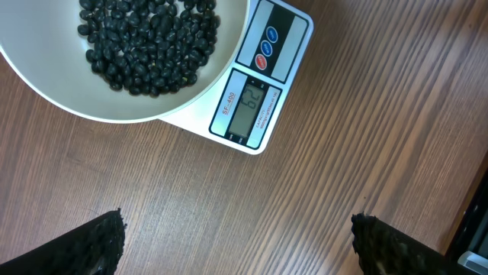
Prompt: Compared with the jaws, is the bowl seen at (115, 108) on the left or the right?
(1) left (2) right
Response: (1) left

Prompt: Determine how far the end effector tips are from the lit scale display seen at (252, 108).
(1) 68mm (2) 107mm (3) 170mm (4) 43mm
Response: (3) 170mm

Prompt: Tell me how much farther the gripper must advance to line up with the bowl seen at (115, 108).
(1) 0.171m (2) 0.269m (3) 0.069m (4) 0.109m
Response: (4) 0.109m

